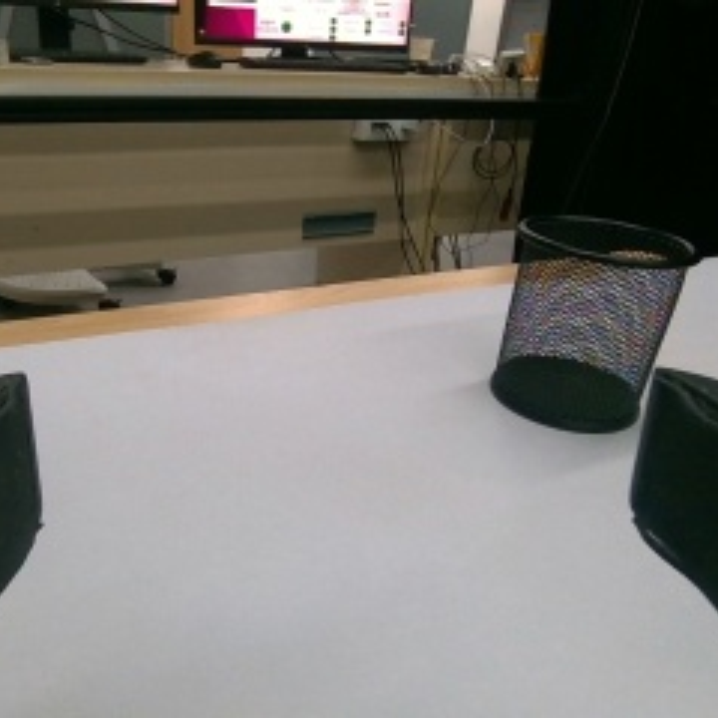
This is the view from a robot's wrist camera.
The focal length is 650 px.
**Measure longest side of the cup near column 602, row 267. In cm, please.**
12.4

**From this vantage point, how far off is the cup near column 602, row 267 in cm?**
31.3

